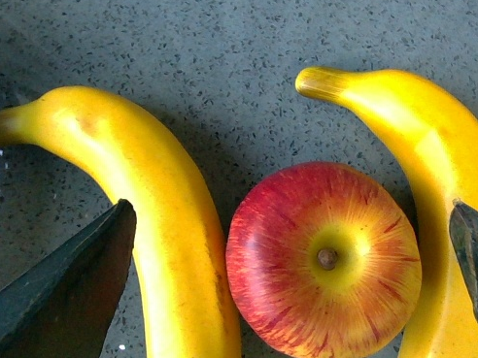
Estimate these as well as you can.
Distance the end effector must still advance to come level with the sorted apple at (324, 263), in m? Looks like 0.013 metres.
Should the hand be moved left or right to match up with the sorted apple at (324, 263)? It's right for the sorted apple at (324, 263).
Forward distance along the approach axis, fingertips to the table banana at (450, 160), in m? Estimated 0.061 metres.
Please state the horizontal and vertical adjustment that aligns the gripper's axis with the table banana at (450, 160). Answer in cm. You'd move 7.6 centimetres right and 2.5 centimetres down.
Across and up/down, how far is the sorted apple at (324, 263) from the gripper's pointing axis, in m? It's 0.015 metres right and 0.034 metres down in the gripper's frame.
